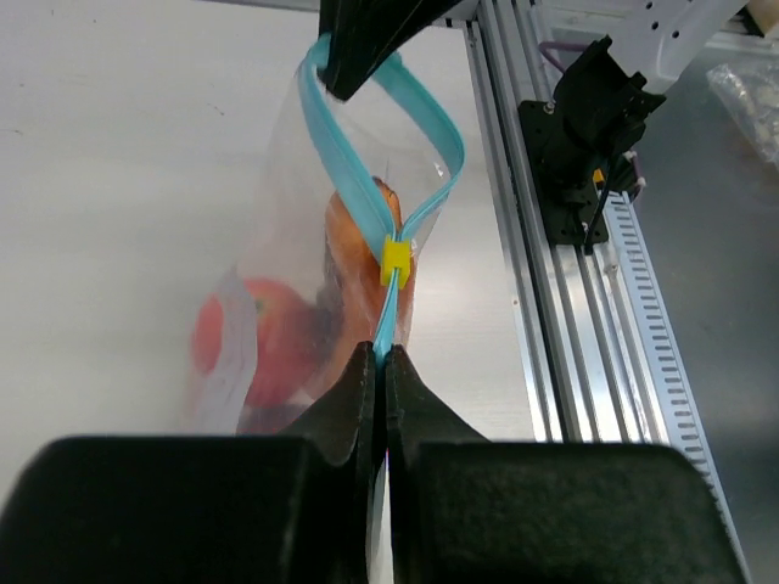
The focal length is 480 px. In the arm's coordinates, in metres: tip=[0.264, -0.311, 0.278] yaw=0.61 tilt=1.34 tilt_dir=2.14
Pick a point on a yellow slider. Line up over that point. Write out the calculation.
Yellow slider: at (396, 260)
Where the gripper would land: (385, 357)
Offset right in the image: about 0.001 m
Offset up in the image: about 0.025 m
Image right, in the arm's axes = (cos(yaw), sin(yaw)) = (cos(0.61), sin(0.61)) = (0.820, 0.573)
Image up, in the arm's axes = (-sin(yaw), cos(yaw)) = (-0.573, 0.820)
Move = offset right * image right + offset up * image up = 0.001 * (0.820, 0.573) + 0.025 * (-0.573, 0.820) = (-0.014, 0.021) m
Goal = tip + move = (0.264, -0.311) + (-0.014, 0.021) = (0.250, -0.290) m
Distance to move = sqrt((-0.014)^2 + 0.021^2) = 0.025 m
Lined up before moving (within 0.02 m)? 0.025 >= 0.02, so no
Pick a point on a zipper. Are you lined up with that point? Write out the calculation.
Zipper: at (345, 170)
Where the gripper would land: (385, 357)
Offset right in the image: about -0.017 m
Offset up in the image: about 0.058 m
Image right, in the arm's axes = (cos(yaw), sin(yaw)) = (cos(0.61), sin(0.61)) = (0.820, 0.573)
Image up, in the arm's axes = (-sin(yaw), cos(yaw)) = (-0.573, 0.820)
Move = offset right * image right + offset up * image up = -0.017 * (0.820, 0.573) + 0.058 * (-0.573, 0.820) = (-0.047, 0.038) m
Goal = tip + move = (0.264, -0.311) + (-0.047, 0.038) = (0.217, -0.273) m
Distance to move = sqrt((-0.047)^2 + 0.038^2) = 0.060 m
Lined up (within 0.02 m)? 0.060 >= 0.02, so no
